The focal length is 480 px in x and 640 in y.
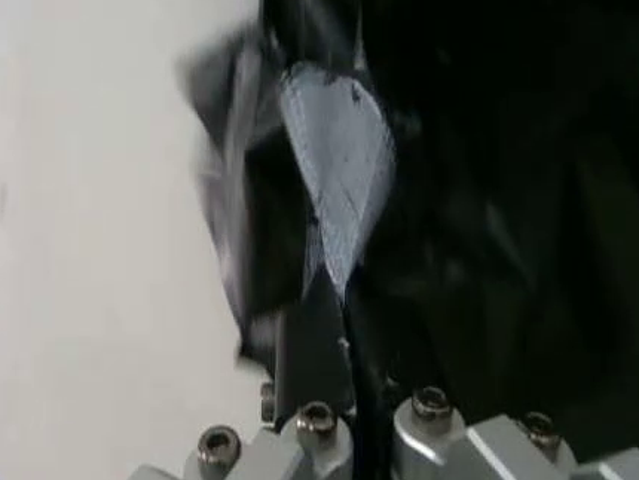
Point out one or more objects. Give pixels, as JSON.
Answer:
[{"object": "garbage bag", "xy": [330, 161]}]

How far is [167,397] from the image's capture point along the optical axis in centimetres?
43.2

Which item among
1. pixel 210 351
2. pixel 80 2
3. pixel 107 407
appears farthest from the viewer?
pixel 107 407

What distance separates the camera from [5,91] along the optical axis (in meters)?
0.373

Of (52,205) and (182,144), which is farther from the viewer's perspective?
(52,205)

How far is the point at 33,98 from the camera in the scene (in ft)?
1.194

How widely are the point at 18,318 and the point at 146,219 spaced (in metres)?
0.237

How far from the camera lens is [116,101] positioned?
0.333m

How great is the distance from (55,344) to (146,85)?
0.893 feet

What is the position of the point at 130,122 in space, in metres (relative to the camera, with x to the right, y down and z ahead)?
(-0.133, -0.061, 0.334)

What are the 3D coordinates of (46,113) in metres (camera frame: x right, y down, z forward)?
(-0.211, -0.073, 0.364)

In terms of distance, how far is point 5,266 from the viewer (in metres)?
0.462

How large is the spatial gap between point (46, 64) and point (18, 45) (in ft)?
0.087

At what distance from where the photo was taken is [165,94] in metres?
0.315

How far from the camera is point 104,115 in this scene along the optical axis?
34.2cm

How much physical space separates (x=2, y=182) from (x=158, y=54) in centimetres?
21.9

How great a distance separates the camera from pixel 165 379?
423 millimetres

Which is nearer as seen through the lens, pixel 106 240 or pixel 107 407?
pixel 106 240
